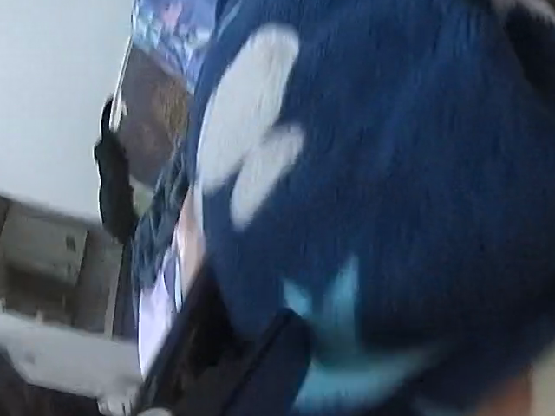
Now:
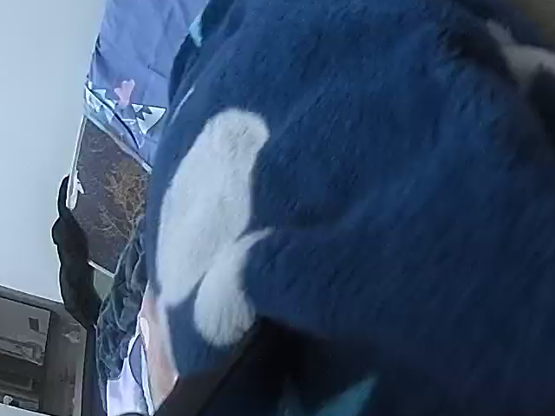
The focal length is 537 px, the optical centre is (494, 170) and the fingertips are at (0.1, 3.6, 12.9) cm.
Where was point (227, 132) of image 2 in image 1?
[266, 43]
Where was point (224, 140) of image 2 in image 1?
[262, 51]
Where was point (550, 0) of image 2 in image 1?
out of view
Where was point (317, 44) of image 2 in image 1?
out of view
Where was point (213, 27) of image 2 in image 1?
out of view
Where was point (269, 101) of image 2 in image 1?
[302, 21]
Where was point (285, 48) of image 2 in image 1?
out of view
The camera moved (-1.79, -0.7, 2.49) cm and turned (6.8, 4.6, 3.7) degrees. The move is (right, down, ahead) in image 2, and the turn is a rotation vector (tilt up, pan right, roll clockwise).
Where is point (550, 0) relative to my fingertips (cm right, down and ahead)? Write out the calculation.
In image 1: out of view, so can't triangulate
Depth by eye ≈ 15.6 cm
Right of the camera ≈ 1.7 cm
Down from the camera ≈ -5.1 cm
From the fingertips = (right, down, depth) - fingertips = (1.7, -5.1, 15.6) - (0.1, 3.6, 12.9) = (1.6, -8.7, 2.7) cm
Between the fingers? no
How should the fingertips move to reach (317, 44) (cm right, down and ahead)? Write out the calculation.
In image 1: out of view, so can't triangulate
Depth by eye ≈ 11.6 cm
Right of the camera ≈ -4.1 cm
Down from the camera ≈ -2.9 cm
From the fingertips = (right, down, depth) - fingertips = (-4.1, -2.9, 11.6) - (0.1, 3.6, 12.9) = (-4.2, -6.5, -1.3) cm
Between the fingers? no
